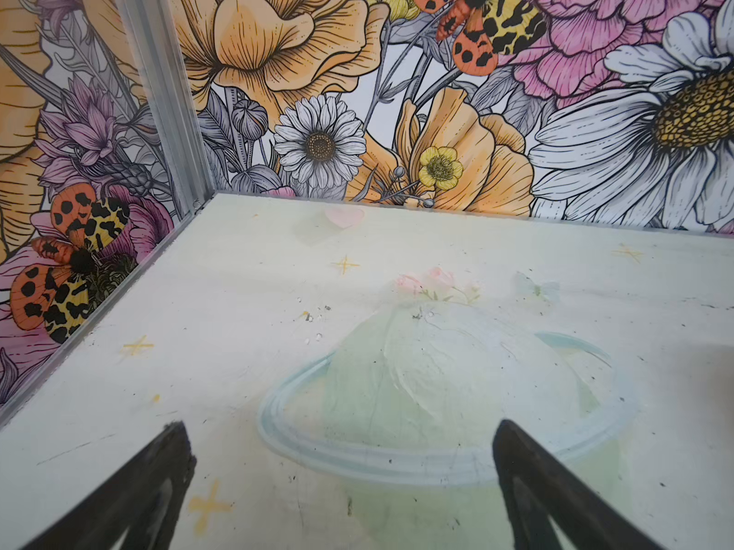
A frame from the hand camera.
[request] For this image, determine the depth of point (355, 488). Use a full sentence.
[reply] Measured from the camera, point (355, 488) is 18.2 centimeters away.
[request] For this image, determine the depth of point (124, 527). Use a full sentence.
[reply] Measured from the camera, point (124, 527) is 6.5 centimeters away.
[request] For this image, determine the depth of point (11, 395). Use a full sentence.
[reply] Measured from the camera, point (11, 395) is 23.9 centimeters away.
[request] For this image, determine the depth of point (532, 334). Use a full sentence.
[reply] Measured from the camera, point (532, 334) is 27.8 centimeters away.
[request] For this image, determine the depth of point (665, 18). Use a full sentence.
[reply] Measured from the camera, point (665, 18) is 32.2 centimeters away.
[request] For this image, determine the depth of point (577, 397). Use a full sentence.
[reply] Measured from the camera, point (577, 397) is 23.8 centimeters away.
